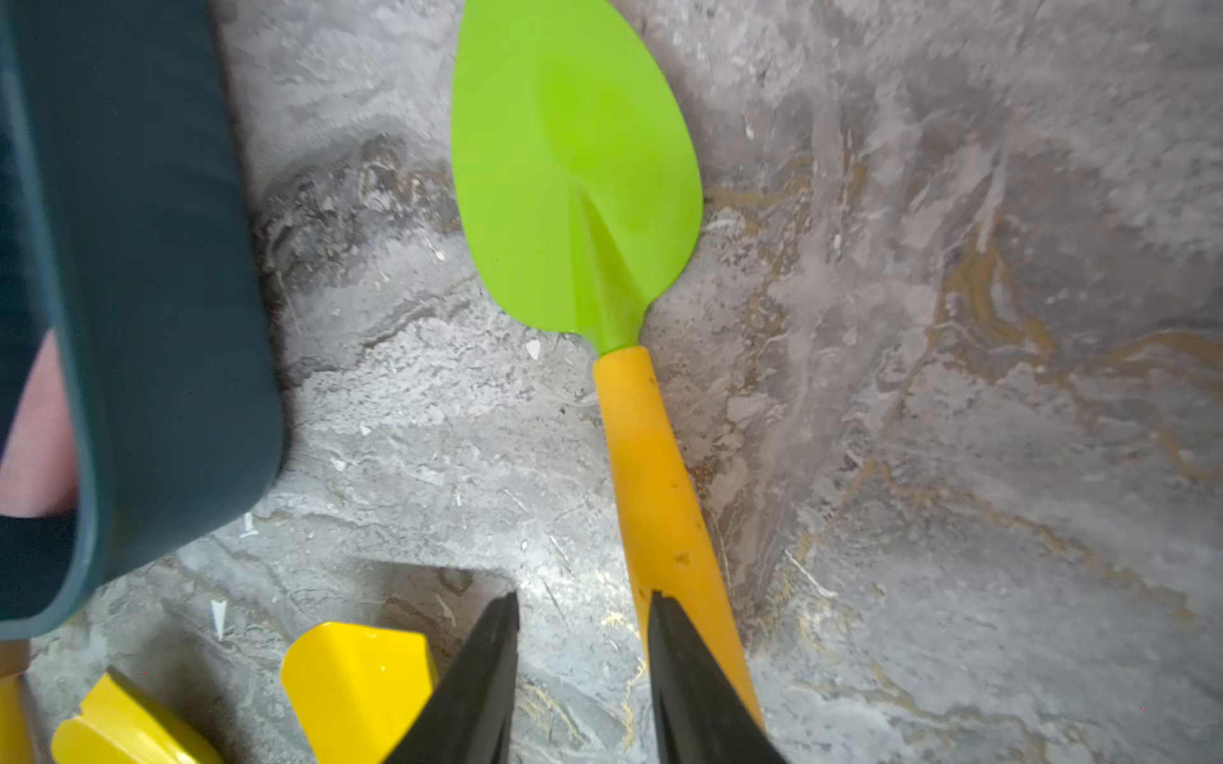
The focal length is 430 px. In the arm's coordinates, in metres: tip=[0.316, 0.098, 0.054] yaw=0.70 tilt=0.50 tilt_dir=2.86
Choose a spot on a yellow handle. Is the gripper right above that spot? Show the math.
Yellow handle: at (669, 550)
Going straight down, the gripper lands at: (614, 569)
Error right in the image: about 0.016 m
Error up in the image: about 0.009 m
Image right, in the arm's axes = (cos(yaw), sin(yaw)) = (cos(0.70), sin(0.70)) = (0.765, 0.644)
Image up, in the arm's axes = (-sin(yaw), cos(yaw)) = (-0.644, 0.765)
Move = error right * image right + error up * image up = 0.016 * (0.765, 0.644) + 0.009 * (-0.644, 0.765) = (0.006, 0.017) m
Goal = tip + move = (0.316, 0.098) + (0.006, 0.017) = (0.322, 0.115) m
Length of the move = sqrt(0.006^2 + 0.017^2) = 0.018 m
Lined up (within 0.02 m)? 0.018 < 0.02, so yes
